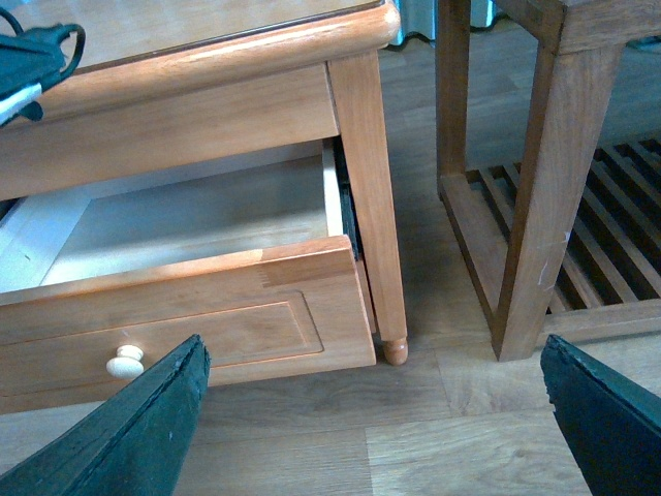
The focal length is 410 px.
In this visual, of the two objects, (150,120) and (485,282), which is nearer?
(150,120)

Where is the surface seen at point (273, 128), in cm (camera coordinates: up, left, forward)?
(9.9, 4.6, 32.7)

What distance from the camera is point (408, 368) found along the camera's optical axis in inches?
24.51

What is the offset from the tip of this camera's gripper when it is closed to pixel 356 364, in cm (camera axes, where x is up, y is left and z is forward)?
(-7.1, -1.3, 24.6)

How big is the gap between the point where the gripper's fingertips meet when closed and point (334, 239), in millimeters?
160

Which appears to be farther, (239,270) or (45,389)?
(45,389)

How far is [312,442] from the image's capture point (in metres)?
0.57

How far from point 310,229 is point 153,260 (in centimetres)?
17.7

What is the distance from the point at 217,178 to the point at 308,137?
23.8cm

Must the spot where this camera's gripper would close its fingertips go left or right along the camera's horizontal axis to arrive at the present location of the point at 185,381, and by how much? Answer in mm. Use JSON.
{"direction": "left", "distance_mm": 38}

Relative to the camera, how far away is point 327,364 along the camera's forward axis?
34.4 centimetres

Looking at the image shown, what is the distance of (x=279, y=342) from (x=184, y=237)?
0.696ft

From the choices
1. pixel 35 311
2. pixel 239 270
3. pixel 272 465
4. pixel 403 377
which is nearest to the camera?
pixel 239 270

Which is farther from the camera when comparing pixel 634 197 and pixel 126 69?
pixel 634 197

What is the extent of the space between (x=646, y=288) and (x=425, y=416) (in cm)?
36.4

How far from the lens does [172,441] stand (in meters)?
0.08

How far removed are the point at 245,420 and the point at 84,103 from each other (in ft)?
1.59

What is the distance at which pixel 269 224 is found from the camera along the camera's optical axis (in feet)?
1.47

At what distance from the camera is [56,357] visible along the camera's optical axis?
1.047 feet

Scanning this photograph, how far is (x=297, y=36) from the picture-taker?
272mm

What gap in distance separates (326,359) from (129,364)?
0.495 feet

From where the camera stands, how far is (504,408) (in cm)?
55.6

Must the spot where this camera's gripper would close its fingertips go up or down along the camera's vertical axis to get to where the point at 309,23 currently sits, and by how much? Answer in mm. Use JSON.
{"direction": "up", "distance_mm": 176}

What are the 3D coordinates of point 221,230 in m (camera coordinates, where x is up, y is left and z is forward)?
(0.025, 0.123, 0.459)

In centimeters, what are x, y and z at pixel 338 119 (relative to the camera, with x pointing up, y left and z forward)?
(10.6, -0.5, 32.6)

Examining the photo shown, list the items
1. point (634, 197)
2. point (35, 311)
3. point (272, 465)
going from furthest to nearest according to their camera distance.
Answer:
1. point (634, 197)
2. point (272, 465)
3. point (35, 311)

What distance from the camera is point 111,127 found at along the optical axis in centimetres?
31.8
